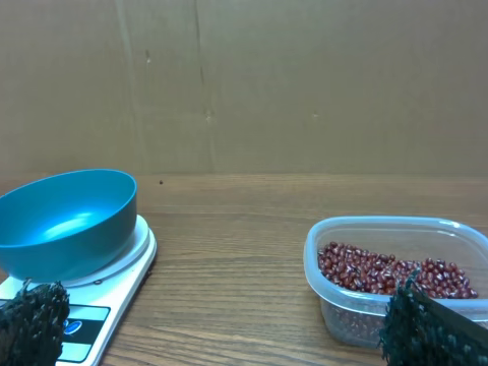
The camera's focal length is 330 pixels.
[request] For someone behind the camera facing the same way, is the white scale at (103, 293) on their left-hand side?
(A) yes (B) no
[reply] (A) yes
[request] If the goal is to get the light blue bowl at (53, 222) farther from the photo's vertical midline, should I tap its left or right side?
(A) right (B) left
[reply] (A) right
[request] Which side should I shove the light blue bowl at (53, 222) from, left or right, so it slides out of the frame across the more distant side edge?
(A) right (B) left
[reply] (B) left
